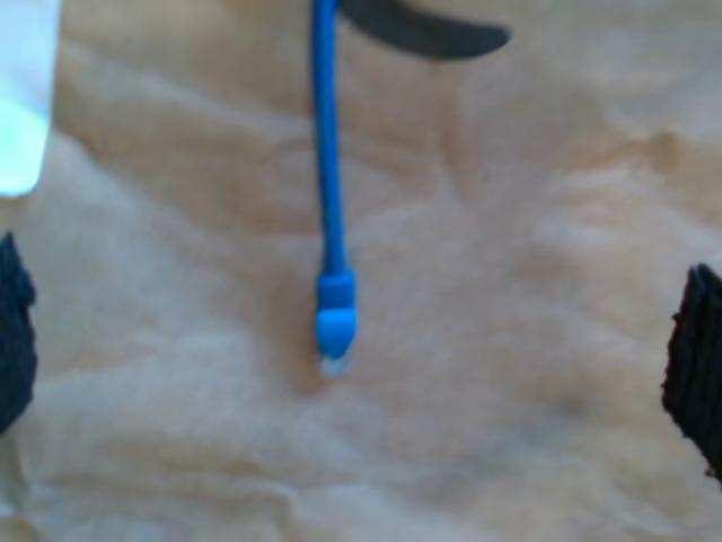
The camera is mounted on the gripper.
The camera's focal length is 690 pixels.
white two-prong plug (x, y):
not found
plug in frame:
yes
lens-to-pixel <14, 146> distance:
211 millimetres
